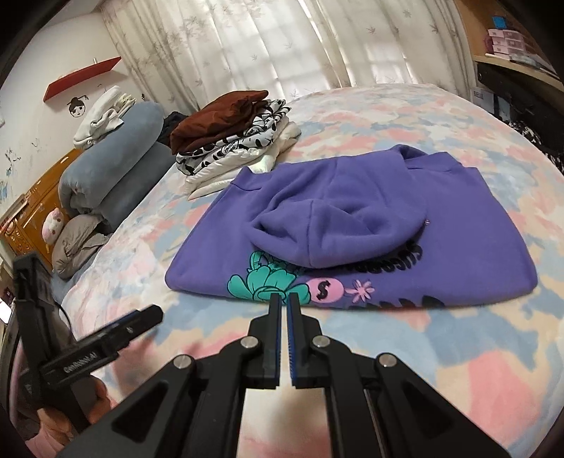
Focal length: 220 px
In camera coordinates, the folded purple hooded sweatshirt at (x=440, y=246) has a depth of 200 mm.
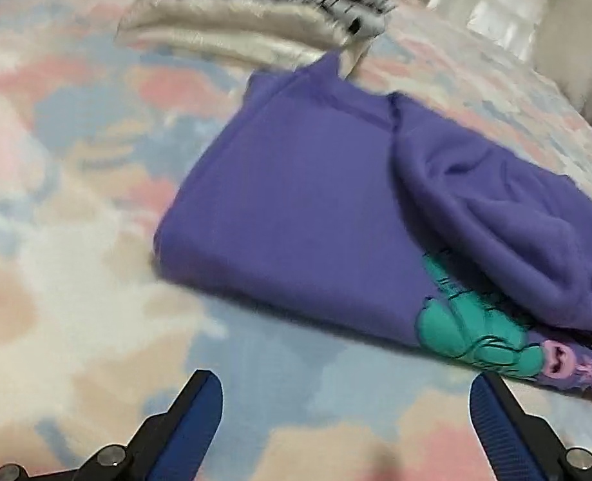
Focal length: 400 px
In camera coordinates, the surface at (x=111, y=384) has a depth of 144 mm.
